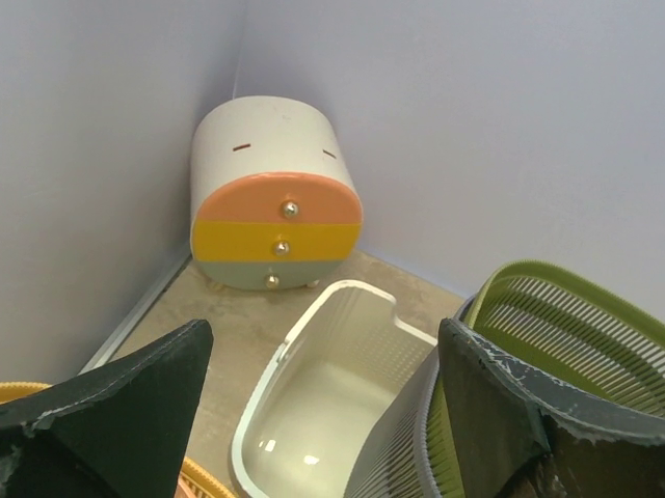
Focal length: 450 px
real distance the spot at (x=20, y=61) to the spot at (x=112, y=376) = 358 mm.
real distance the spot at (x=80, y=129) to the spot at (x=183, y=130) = 189 mm.
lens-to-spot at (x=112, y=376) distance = 93 mm.
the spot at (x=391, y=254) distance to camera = 831 mm.
